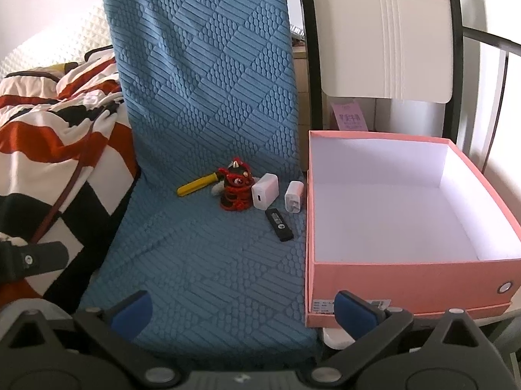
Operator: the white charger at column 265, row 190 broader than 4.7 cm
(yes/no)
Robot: yes
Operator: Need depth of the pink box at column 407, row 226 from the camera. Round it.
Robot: 44 cm
